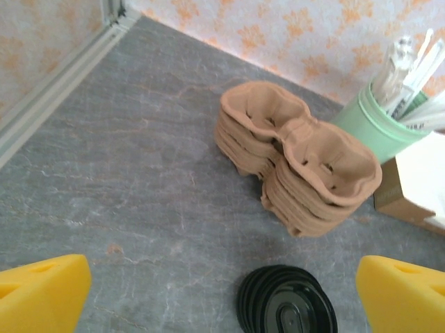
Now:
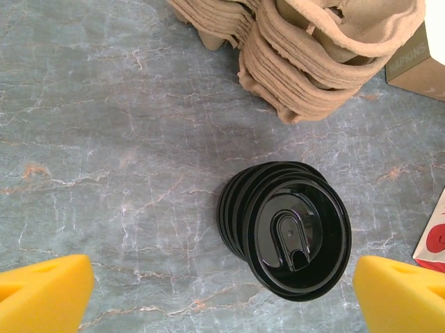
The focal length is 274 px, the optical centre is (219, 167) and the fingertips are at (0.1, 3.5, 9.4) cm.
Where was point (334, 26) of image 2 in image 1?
[321, 184]
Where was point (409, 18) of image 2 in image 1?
[370, 183]
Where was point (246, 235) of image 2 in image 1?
[258, 318]
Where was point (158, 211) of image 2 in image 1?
[193, 292]
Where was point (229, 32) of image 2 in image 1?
[257, 170]
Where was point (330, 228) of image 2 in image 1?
[322, 323]
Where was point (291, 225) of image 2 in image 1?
[292, 315]
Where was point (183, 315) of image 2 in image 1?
out of view
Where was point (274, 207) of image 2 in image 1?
[280, 299]
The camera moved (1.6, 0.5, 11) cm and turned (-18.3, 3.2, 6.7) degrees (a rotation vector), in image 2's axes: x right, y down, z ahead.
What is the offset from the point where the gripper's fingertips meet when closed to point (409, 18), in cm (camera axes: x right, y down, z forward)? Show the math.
Match in image 1: (370, 183)
Lens distortion: small
Corrected for the turn = (370, 183) rotated by (18.3, -3.2, -6.7) degrees = (352, 77)
Parallax in y = 77 - 18 = 59 px
Pixels from centre = 77 - 167 = -90 px
Depth = (focal length * move down - pixels from centre * move ahead) / parallax = (274 * 0.5 - (-90) * 11) / 59 = (137 - (-990)) / 59 = 1127 / 59 = 19.1 cm
Right of the camera: about 13.4 cm
Down from the camera: about -10.5 cm
Offset = (right, down, depth) - fingertips = (13.4, -10.5, 19.1) - (0.1, 3.5, 9.4) = (13.3, -14.0, 9.7) cm
If I closed now, would that point be between the fingertips? no
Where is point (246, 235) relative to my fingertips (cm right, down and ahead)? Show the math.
Match in image 1: (258, 318)
Lens distortion: small, but the parallax is too slight for a reliable depth
Depth by eye: about 18.9 cm
Right of the camera = (x - centre x) * depth / focal length = (246 - 219) * 18.9 / 274 = 1.9 cm
Down from the camera = (y - centre y) * depth / focal length = (235 - 167) * 18.9 / 274 = 4.7 cm
Offset = (right, down, depth) - fingertips = (1.9, 4.7, 18.9) - (0.1, 3.5, 9.4) = (1.8, 1.2, 9.5) cm
If I closed now, would that point be between the fingertips? no
